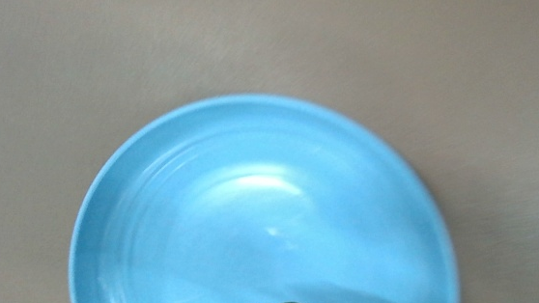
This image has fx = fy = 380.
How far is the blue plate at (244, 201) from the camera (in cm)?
19.1
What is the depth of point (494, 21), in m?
0.18
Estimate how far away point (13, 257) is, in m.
0.23
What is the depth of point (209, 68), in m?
0.20
